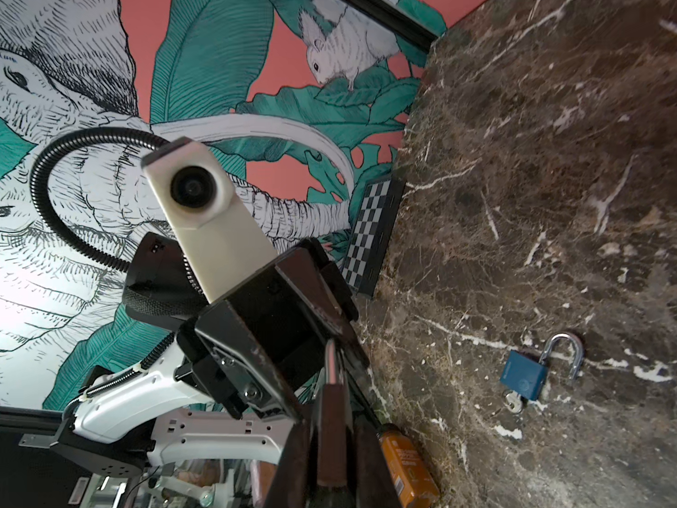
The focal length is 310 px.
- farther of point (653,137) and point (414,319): point (414,319)
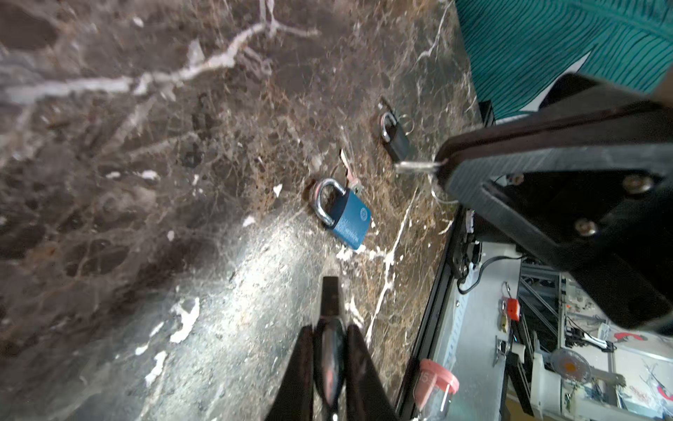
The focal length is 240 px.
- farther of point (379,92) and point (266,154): point (379,92)
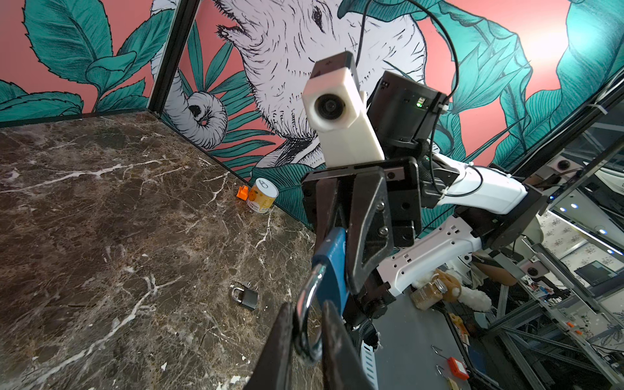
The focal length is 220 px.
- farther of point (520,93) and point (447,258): point (520,93)
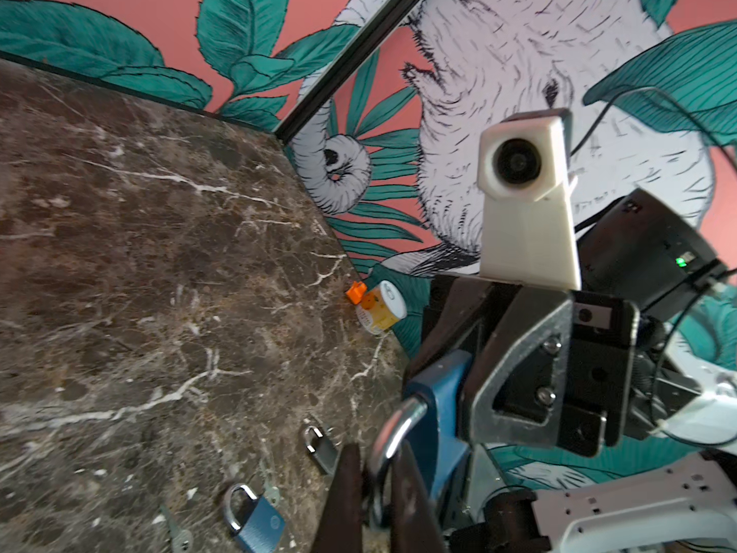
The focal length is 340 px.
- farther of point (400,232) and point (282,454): point (400,232)
